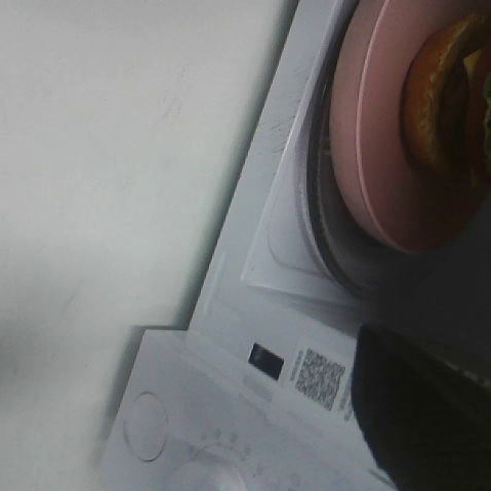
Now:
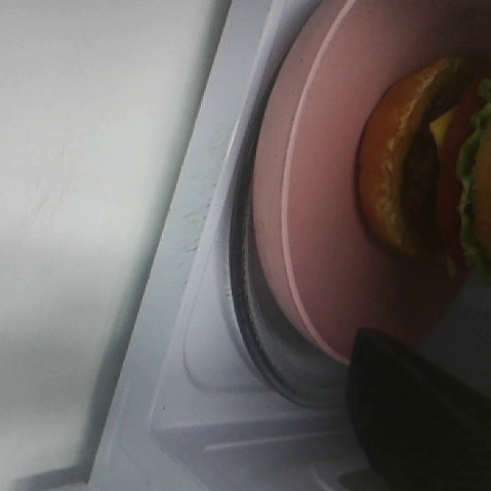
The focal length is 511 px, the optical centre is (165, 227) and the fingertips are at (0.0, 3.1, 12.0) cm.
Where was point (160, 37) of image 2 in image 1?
out of view
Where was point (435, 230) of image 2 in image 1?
[462, 148]
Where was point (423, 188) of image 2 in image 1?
[456, 111]
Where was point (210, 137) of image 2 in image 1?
[294, 66]
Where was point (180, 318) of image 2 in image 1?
[267, 205]
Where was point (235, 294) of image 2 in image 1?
[309, 194]
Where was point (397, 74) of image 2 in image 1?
[436, 26]
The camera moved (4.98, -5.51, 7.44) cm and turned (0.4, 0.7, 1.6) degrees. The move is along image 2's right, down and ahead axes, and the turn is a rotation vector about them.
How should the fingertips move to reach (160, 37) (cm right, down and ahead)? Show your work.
Same point in image 1: out of view, so can't triangulate
Estimated depth: about 24.6 cm
Right of the camera = (x - centre x) * depth / focal length = (160 - 165) * 24.6 / 511 = -0.2 cm
Down from the camera = (y - centre y) * depth / focal length = (37 - 227) * 24.6 / 511 = -9.1 cm
From the fingertips = (right, down, depth) - fingertips = (-0.2, -9.1, 24.6) - (0.0, 3.1, 12.0) = (-0.2, -12.2, 12.6) cm
Between the fingers? no
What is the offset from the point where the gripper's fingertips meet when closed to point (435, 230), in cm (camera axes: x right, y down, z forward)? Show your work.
Same point in image 1: (462, 148)
Lens distortion: small
Corrected for the turn = (462, 148) rotated by (-0.4, -0.7, -1.6) degrees = (451, 144)
Shift in y = 144 - 230 = -86 px
Pixels from centre = 144 - 227 = -83 px
Depth = (focal length * move down - pixels from centre * move ahead) / shift = (511 * (-5.51) - (-83) * 7.44) / (-86) = (-2815.61 - (-617.52)) / (-86) = -2198.09 / (-86) = 25.6 cm
Right of the camera = (x - centre x) * depth / focal length = (435 - 165) * 25.6 / 511 = 13.5 cm
Down from the camera = (y - centre y) * depth / focal length = (230 - 227) * 25.6 / 511 = 0.2 cm
From the fingertips = (right, down, depth) - fingertips = (13.5, 0.2, 25.6) - (0.0, 3.1, 12.0) = (13.5, -2.9, 13.6) cm
Between the fingers? no
